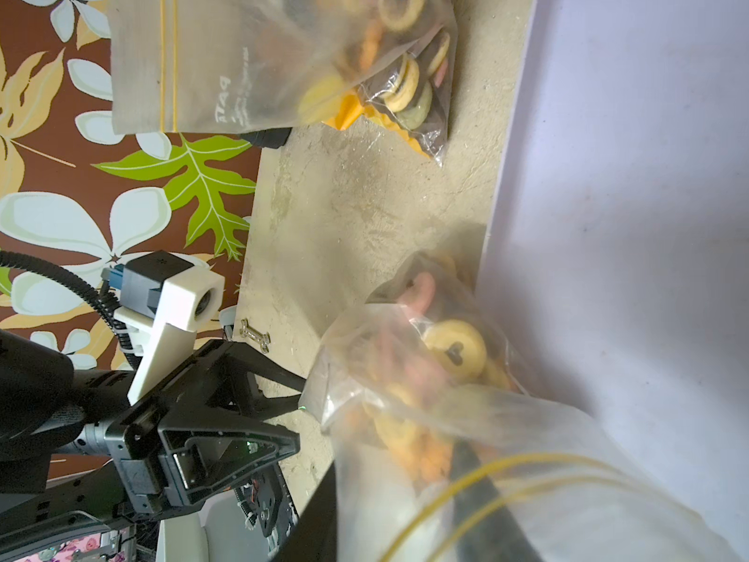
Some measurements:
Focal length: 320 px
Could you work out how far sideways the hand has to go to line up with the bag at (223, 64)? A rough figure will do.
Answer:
95 mm to the left
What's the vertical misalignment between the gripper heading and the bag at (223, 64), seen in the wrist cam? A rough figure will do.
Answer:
107 mm up
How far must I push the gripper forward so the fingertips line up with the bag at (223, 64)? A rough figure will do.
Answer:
Approx. 131 mm
